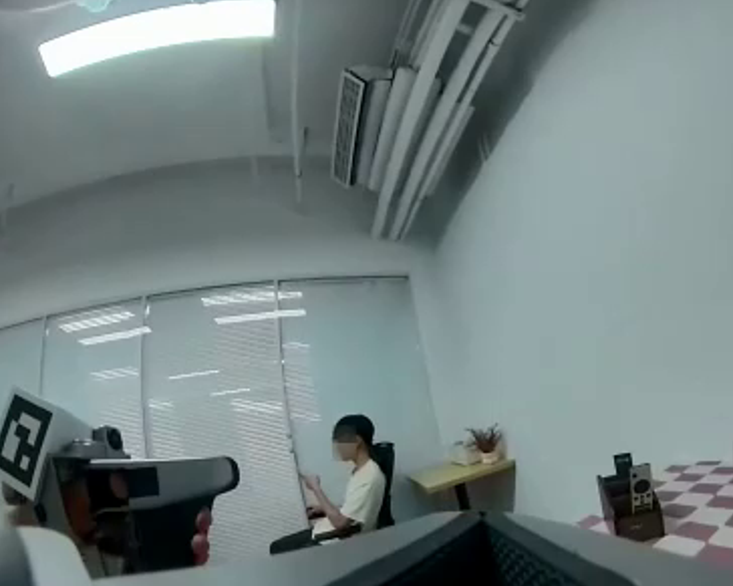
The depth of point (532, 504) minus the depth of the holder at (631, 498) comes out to one hundred one centimetres.
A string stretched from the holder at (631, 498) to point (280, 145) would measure three hundred nineteen centimetres.
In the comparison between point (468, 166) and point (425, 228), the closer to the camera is point (468, 166).
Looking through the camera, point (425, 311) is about two hundred fifty-nine centimetres away.
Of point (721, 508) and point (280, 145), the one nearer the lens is point (721, 508).
